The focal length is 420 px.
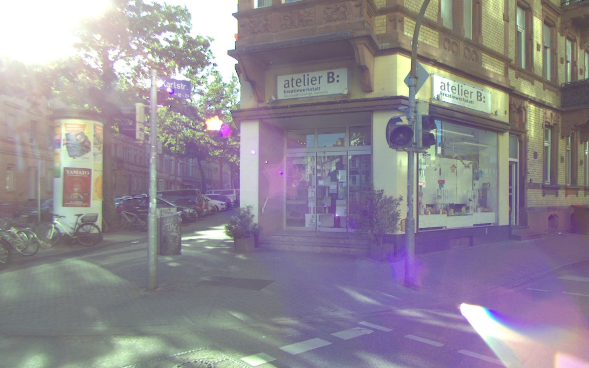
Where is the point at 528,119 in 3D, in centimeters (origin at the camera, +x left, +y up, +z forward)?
(-786, 206, 1376)

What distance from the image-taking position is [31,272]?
8432 mm

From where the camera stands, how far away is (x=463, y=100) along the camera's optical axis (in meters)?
10.8

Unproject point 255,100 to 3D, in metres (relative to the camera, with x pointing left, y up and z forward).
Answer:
(0.98, 2.05, 10.71)

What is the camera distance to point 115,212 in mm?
19553

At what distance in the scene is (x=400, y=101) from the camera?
9.05m

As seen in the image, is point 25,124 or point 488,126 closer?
point 488,126

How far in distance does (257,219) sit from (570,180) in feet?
43.1

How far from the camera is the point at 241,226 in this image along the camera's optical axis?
1025 cm

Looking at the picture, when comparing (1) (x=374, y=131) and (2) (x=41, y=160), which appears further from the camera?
(2) (x=41, y=160)

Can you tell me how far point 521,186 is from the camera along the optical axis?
13.8 m

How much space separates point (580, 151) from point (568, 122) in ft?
6.74

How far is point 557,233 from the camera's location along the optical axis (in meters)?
14.2

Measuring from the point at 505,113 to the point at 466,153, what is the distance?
1.65m

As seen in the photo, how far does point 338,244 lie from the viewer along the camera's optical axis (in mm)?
9703

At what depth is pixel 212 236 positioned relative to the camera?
13528mm

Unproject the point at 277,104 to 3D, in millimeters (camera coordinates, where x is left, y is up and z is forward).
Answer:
(410, 1858, 10227)

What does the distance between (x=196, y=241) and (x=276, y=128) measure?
13.2ft

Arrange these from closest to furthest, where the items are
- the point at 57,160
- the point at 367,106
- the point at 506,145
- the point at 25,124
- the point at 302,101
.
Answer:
the point at 367,106, the point at 302,101, the point at 506,145, the point at 57,160, the point at 25,124

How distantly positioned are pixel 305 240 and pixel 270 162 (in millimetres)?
2222

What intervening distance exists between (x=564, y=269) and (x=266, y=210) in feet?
23.1

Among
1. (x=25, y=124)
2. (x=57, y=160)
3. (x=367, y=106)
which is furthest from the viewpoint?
(x=25, y=124)

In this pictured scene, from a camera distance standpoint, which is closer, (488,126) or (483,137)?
(488,126)
